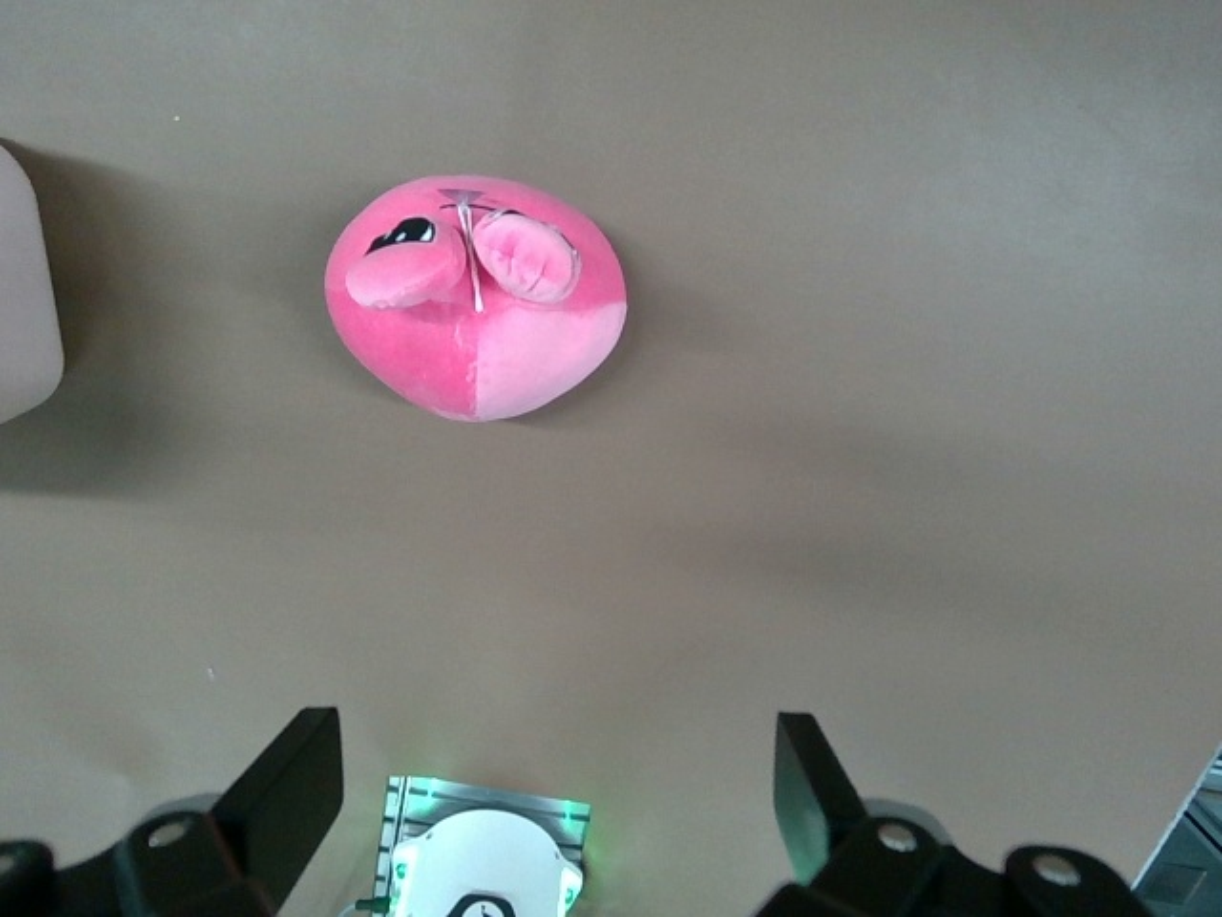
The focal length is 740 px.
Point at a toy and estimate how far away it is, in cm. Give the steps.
Pixel: (480, 316)
Edges: (358, 215), (591, 371)
Apparent span = √((591 - 358)² + (371 - 215)²) = 280 px
Actual span ≈ 16.8 cm
Depth = focal length × actual span / apparent span = 740 × 16.8 / 280 = 44.4 cm
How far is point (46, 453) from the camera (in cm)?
57.4
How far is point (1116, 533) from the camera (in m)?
0.624
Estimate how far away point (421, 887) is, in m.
0.650
